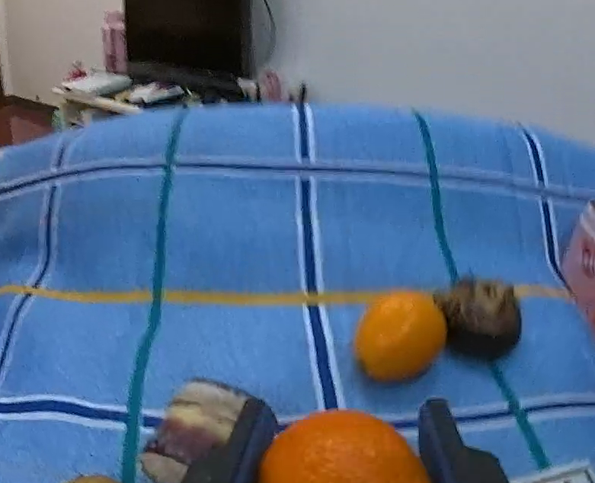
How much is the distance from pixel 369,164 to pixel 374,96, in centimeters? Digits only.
129.5
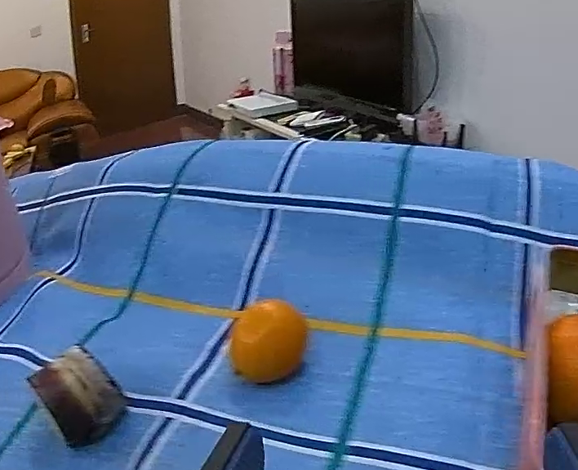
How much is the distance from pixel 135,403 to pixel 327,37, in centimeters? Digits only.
194.8
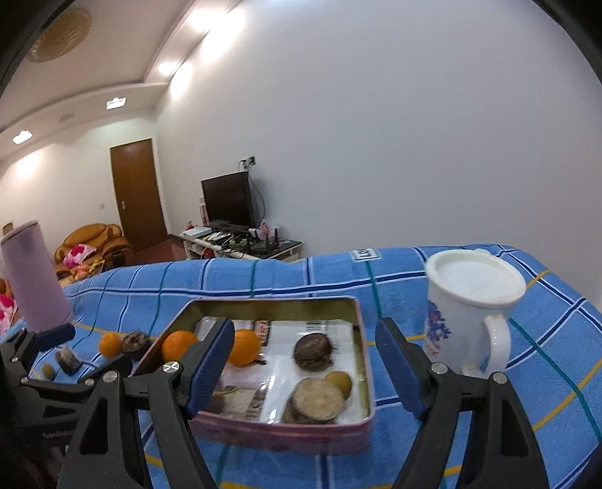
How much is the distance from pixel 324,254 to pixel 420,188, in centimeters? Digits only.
76.7
